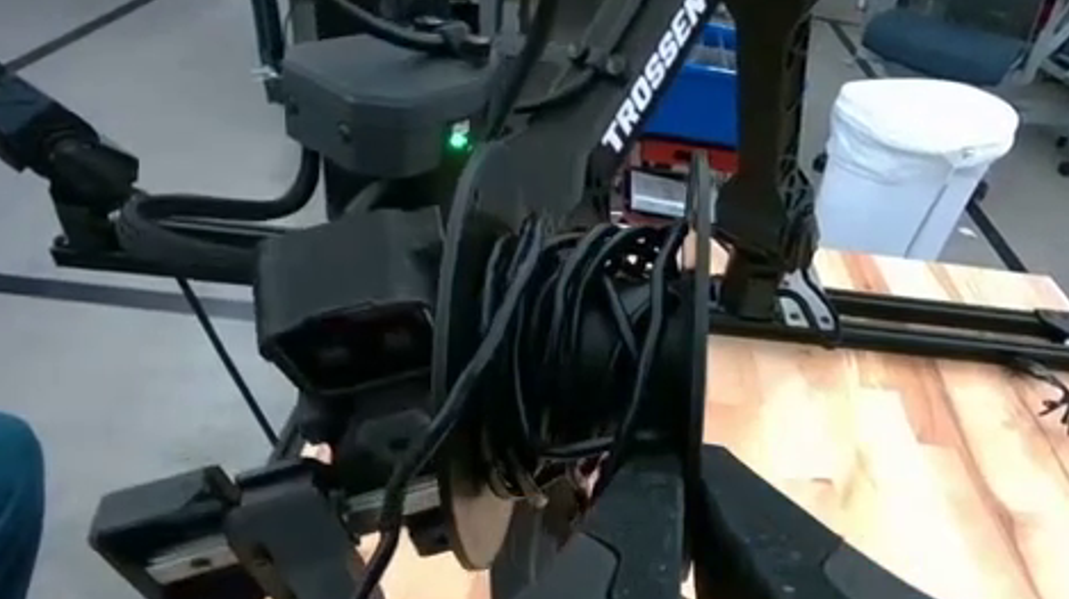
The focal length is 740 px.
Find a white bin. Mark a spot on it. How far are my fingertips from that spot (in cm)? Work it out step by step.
Where the fingertips would meet: pixel (688, 470), depth ≈ 10.9 cm
White bin: pixel (924, 133), depth ≈ 166.6 cm
Ahead = object depth - fingertip depth = 166.6 - 10.9 = 155.7 cm
Right of the fingertips ≈ 68.8 cm
Down from the fingertips ≈ -50.0 cm
Total distance = √(ahead² + right² + down²) = √(155.7² + 68.8² + (-50.0)²) = 177.4 cm
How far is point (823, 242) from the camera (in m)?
1.966
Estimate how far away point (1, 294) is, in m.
1.715
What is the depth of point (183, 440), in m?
1.467
